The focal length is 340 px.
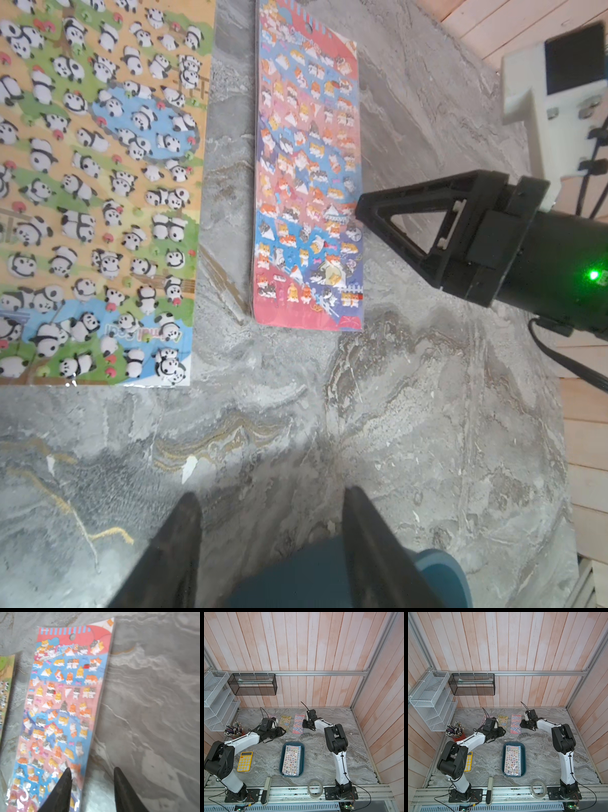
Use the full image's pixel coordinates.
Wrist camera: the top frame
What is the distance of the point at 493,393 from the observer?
0.409 m

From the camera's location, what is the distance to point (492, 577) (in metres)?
0.370

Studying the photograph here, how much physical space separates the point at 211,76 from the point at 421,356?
0.859ft

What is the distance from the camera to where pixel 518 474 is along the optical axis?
434 mm

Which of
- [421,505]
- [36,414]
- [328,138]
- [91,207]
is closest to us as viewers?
[36,414]

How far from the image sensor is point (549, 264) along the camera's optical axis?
19.4cm

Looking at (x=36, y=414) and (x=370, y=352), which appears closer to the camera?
(x=36, y=414)

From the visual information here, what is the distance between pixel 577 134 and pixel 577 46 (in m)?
0.039

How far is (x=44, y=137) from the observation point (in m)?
0.140

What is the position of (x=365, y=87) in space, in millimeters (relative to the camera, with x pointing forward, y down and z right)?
(300, -172, 50)

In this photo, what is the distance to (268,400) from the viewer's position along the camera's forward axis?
0.671 ft

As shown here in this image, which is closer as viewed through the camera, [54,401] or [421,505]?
[54,401]

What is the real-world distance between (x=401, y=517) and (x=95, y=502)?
0.233 metres

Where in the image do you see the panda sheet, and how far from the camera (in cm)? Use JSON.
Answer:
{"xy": [80, 200], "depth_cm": 14.7}

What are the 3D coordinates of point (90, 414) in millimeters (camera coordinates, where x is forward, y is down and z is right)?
(142, 46, -95)

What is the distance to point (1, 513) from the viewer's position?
0.119m

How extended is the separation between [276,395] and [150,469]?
0.262 ft

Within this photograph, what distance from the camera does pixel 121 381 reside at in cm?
14.9
